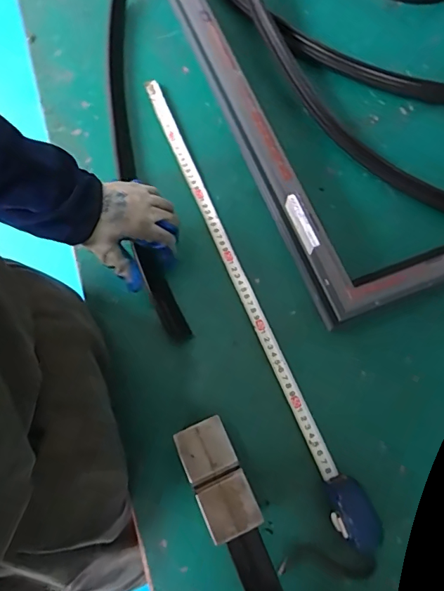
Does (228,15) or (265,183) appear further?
(228,15)

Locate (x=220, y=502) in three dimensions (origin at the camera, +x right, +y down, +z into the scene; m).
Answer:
(-0.001, 0.192, 0.415)

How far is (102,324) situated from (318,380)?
0.270 m

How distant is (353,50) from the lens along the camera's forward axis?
689 millimetres

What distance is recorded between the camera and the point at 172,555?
461 millimetres

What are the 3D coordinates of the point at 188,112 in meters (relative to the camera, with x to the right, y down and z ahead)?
(-0.049, -0.268, 0.654)

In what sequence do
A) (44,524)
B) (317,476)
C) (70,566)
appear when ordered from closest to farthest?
(44,524) < (70,566) < (317,476)

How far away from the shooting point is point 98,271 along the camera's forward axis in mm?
580

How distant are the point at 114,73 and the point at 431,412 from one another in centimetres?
64.6

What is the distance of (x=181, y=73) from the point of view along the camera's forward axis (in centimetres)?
67.9

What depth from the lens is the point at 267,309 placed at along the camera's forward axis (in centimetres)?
55.0

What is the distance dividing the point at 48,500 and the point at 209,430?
155 mm

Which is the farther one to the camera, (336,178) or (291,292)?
(336,178)

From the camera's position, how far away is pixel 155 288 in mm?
547

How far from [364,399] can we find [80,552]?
33.7 centimetres

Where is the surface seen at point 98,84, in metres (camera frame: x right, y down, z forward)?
(-0.187, -0.319, 0.674)

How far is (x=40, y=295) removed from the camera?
1.274ft

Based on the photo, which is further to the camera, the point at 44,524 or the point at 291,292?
the point at 291,292

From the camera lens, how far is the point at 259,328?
1.778ft

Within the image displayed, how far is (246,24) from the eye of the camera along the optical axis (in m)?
0.702

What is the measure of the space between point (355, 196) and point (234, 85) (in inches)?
8.70

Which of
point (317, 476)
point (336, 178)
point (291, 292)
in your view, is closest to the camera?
point (317, 476)
